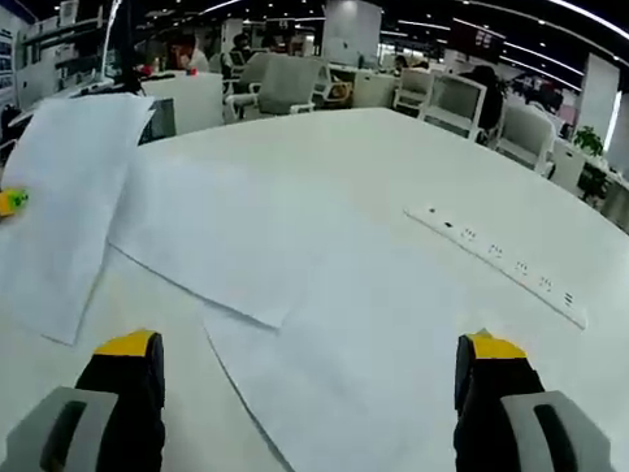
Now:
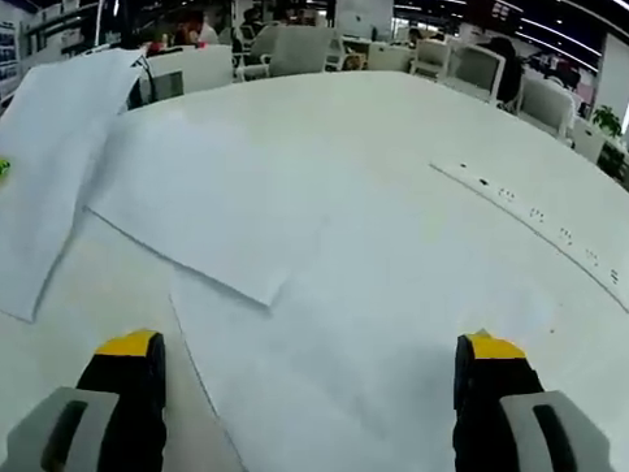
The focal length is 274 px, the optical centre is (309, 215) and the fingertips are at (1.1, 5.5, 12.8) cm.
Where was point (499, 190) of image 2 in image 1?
[463, 231]
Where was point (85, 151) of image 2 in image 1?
[107, 192]
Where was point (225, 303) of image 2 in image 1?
[245, 329]
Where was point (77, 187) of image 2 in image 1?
[104, 226]
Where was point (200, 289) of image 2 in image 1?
[222, 318]
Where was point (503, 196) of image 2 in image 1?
[465, 236]
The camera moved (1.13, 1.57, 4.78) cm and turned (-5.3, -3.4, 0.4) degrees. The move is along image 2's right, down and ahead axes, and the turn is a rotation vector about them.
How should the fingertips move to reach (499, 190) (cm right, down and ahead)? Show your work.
Same point in image 1: (463, 231)
Lens distortion: too large to triangulate
Estimated depth ≈ 24.0 cm
Right of the camera ≈ 20.2 cm
Down from the camera ≈ -2.6 cm
From the fingertips = (right, down, depth) - fingertips = (20.2, -2.6, 24.0) - (1.1, 5.5, 12.8) = (19.1, -8.1, 11.2) cm
If I closed now, would that point be between the fingertips? no
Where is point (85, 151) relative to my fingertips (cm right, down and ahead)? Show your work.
Same point in image 1: (107, 192)
Lens distortion: too large to triangulate
Estimated depth ≈ 18.4 cm
Right of the camera ≈ -20.7 cm
Down from the camera ≈ -5.9 cm
From the fingertips = (right, down, depth) - fingertips = (-20.7, -5.9, 18.4) - (1.1, 5.5, 12.8) = (-21.8, -11.4, 5.6) cm
If I closed now, would that point be between the fingertips? no
